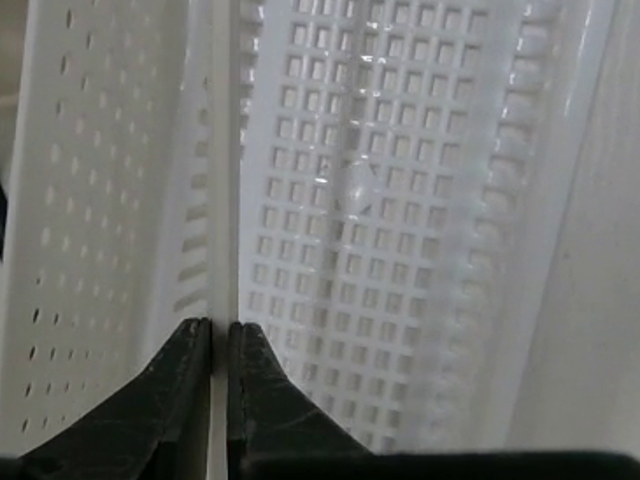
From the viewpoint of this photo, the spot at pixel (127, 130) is 17cm away.
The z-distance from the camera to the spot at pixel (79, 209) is 15cm.
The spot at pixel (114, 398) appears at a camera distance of 10cm.
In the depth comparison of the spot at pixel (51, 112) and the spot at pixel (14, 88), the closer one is the spot at pixel (51, 112).
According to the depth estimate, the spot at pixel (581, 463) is 4cm from the camera.
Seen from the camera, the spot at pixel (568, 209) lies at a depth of 21cm.
